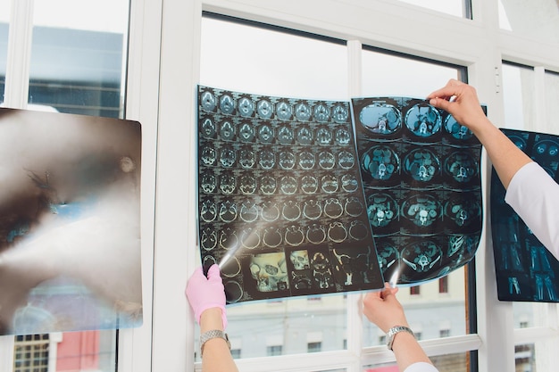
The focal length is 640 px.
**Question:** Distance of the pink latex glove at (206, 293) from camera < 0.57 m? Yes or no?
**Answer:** No.

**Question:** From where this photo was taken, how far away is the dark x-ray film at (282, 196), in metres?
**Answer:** Roughly 1.305 m.

